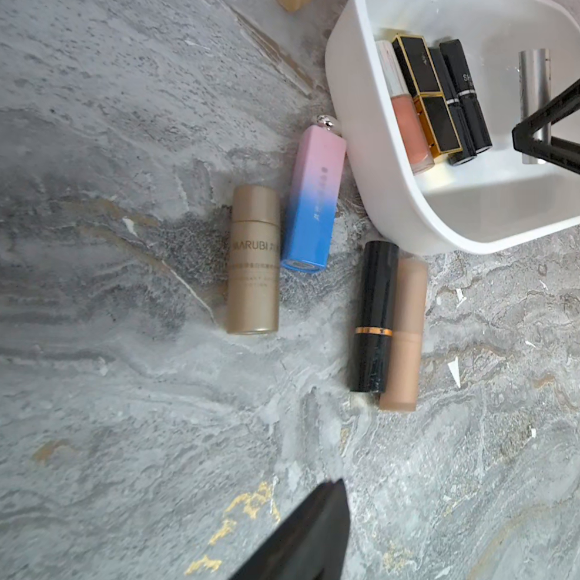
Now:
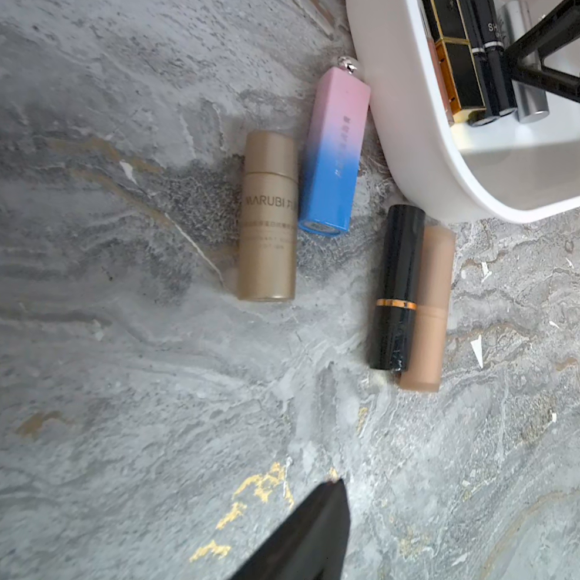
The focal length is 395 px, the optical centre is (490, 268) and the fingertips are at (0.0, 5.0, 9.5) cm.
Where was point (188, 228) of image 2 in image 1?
[182, 272]
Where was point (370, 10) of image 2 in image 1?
[344, 76]
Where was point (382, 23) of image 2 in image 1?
[355, 88]
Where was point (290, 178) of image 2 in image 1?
[273, 224]
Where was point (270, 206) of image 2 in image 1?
[255, 250]
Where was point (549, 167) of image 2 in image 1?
[520, 200]
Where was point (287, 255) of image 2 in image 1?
[270, 292]
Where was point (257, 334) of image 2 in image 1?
[244, 363]
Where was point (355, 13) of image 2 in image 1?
[333, 76]
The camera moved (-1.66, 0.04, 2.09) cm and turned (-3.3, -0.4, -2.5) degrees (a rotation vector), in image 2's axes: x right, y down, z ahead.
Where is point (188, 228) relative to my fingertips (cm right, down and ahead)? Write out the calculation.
In image 1: (182, 272)
Lens distortion: small
With the camera's turn undone = (182, 272) rotated by (3.3, 0.4, 2.5) degrees = (186, 236)
Shift in y = 236 - 228 = 8 px, too small to triangulate
Estimated depth ≈ 15.0 cm
Right of the camera = (x - centre x) * depth / focal length = (188 - 490) * 15.0 / 395 = -11.5 cm
Down from the camera = (y - centre y) * depth / focal length = (228 - 268) * 15.0 / 395 = -1.5 cm
Offset = (right, down, depth) - fingertips = (-11.5, -1.5, 15.0) - (0.0, 5.0, 9.5) = (-11.5, -6.5, 5.5) cm
If I closed now, would that point be between the fingertips? no
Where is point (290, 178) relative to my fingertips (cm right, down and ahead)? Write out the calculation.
In image 1: (273, 224)
Lens distortion: small, but non-square pixels can throw off triangulation
Estimated depth ≈ 16.1 cm
Right of the camera ≈ -8.1 cm
Down from the camera ≈ -3.4 cm
Offset = (right, down, depth) - fingertips = (-8.1, -3.4, 16.1) - (0.0, 5.0, 9.5) = (-8.1, -8.4, 6.6) cm
If I closed now, would that point be between the fingertips? no
